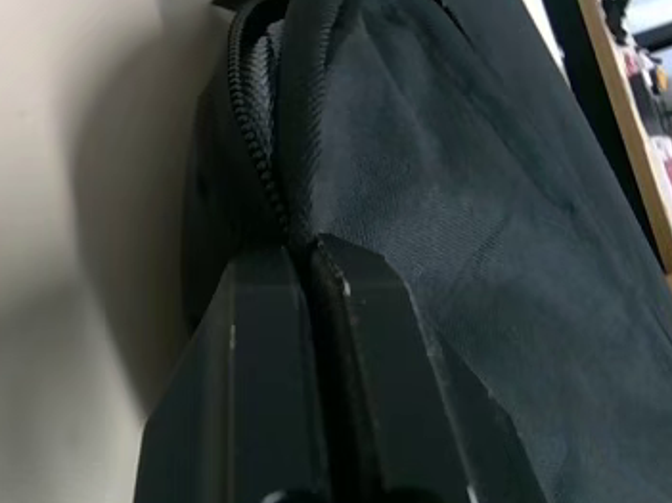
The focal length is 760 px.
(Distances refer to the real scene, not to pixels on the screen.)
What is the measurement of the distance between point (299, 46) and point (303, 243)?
3.6 centimetres

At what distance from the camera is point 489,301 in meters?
0.13

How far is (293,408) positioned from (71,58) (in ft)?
0.32

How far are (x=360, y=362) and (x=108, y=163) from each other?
0.08 metres

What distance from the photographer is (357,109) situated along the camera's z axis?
0.417 feet

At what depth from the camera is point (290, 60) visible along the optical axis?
0.11 meters

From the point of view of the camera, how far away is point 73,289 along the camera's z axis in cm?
11.8

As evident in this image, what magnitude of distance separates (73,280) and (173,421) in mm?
62

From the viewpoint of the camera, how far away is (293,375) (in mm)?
66

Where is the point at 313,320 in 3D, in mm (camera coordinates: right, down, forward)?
(-3, 7, 79)

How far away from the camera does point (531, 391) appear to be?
0.14 metres

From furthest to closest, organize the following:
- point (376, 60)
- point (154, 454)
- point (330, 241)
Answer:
1. point (376, 60)
2. point (330, 241)
3. point (154, 454)

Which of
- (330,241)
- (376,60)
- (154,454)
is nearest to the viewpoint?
(154,454)

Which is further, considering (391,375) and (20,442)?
(20,442)

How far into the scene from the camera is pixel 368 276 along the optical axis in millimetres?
82

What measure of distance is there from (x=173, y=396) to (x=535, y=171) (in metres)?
0.15

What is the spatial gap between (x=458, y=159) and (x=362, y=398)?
0.10 metres

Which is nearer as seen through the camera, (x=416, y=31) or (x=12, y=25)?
(x=12, y=25)

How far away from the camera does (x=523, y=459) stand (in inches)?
2.72

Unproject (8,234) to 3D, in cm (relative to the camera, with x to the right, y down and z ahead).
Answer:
(-5.0, -0.2, 11.0)

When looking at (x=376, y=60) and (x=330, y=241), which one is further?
(x=376, y=60)

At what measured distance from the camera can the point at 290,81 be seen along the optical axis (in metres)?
0.11

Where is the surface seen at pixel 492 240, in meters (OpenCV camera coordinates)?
(0.029, -0.002, 0.146)
